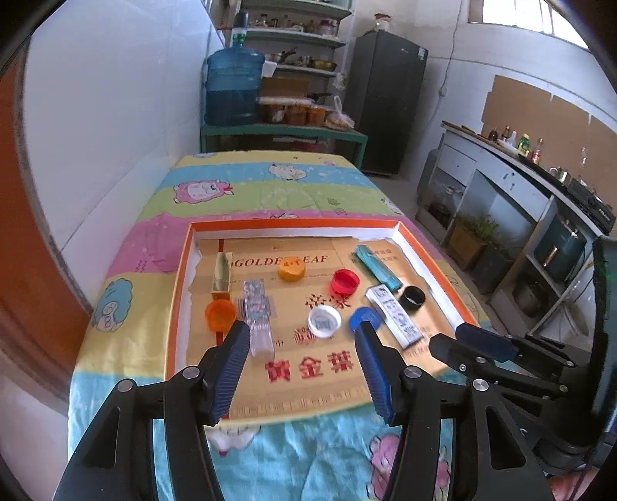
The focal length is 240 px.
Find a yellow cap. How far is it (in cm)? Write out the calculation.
Position in the image: (292, 268)
Opposite edges: (278, 268), (305, 268)
Size in pixels = 305 - 278 = 27 px
True size ≈ 2.9 cm
Distance = focal length * true size / size in pixels = 240 * 2.9 / 27 = 25.8 cm
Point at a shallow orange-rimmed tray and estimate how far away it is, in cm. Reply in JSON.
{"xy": [313, 376], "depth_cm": 18.4}
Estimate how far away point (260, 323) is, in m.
0.19
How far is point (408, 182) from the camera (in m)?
2.24
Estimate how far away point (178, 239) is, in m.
0.29
